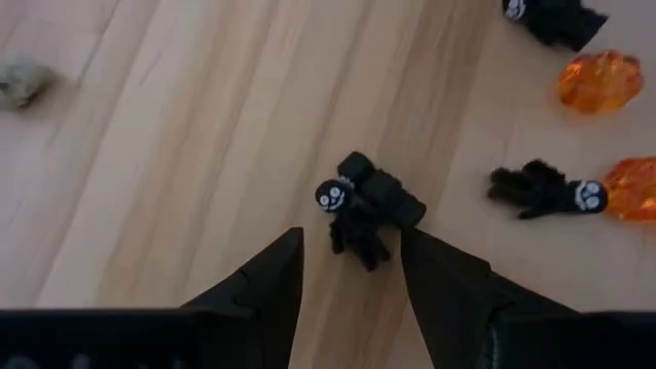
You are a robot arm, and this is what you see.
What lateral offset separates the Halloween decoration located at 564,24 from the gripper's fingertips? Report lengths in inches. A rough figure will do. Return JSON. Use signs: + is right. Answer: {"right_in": 3}
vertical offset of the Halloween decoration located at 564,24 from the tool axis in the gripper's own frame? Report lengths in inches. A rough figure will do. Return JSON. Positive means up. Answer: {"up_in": 3}
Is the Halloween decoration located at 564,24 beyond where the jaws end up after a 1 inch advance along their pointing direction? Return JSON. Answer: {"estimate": true}
